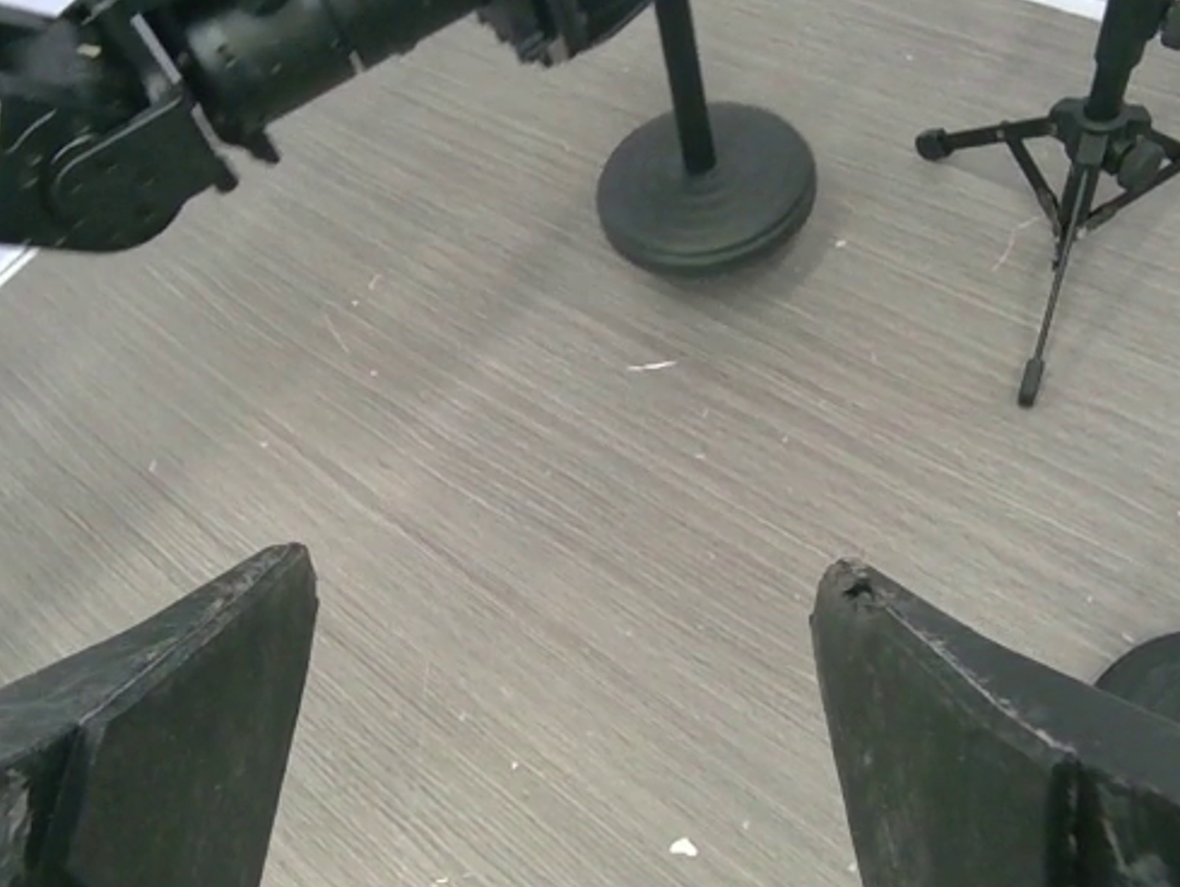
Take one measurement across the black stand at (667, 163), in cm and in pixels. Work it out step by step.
True size ≈ 9.8 cm
Edges: (600, 217), (743, 104)
Size in pixels = √((743 − 600)² + (217 − 104)²) = 182 px
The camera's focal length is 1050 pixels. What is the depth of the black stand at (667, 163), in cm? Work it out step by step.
Depth = focal length × true size ÷ size in pixels = 1050 × 9.8 ÷ 182 = 56.5 cm
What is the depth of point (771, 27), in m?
0.657
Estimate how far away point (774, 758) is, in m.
0.439
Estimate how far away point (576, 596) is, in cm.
49.6
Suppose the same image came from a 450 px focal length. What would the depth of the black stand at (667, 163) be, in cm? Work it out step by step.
Depth = focal length × true size ÷ size in pixels = 450 × 9.8 ÷ 182 = 24.2 cm
